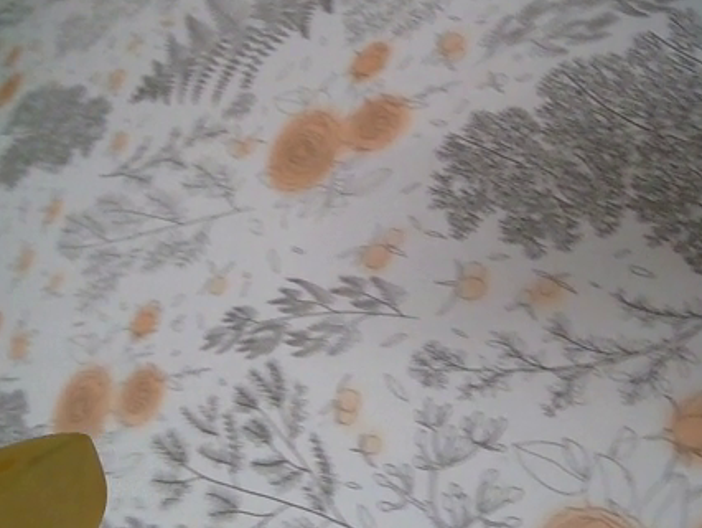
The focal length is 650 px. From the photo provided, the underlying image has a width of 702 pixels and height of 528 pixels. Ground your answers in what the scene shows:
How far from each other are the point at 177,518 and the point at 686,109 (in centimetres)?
26.2

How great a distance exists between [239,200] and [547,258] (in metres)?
0.167

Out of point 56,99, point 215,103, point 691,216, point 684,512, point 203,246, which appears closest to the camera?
point 684,512

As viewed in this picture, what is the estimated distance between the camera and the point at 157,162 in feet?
1.255

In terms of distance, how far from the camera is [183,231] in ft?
1.143

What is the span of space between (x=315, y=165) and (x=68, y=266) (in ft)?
0.579

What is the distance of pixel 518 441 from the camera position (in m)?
0.217

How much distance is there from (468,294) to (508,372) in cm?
3.4

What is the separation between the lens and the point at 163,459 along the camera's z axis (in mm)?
302

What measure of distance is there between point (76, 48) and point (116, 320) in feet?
0.811

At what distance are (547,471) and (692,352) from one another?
0.060 meters

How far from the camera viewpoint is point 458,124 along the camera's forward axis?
0.897ft

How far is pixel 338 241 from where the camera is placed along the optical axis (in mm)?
288

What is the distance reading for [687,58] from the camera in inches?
8.85

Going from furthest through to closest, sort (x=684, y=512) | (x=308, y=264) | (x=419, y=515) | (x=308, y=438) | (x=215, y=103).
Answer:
(x=215, y=103) > (x=308, y=264) > (x=308, y=438) > (x=419, y=515) > (x=684, y=512)

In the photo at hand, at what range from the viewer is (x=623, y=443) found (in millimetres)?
198

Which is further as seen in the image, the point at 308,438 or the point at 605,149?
the point at 308,438

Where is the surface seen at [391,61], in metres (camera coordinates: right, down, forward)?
(0.020, -0.099, 0.308)

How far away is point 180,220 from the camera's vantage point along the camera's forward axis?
35.3cm

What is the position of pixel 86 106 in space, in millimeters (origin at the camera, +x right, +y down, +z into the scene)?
(-181, -108, 451)

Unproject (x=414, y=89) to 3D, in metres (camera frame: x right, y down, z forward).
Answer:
(0.030, -0.081, 0.294)

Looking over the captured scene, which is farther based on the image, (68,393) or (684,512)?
(68,393)

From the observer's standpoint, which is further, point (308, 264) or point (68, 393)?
point (68, 393)
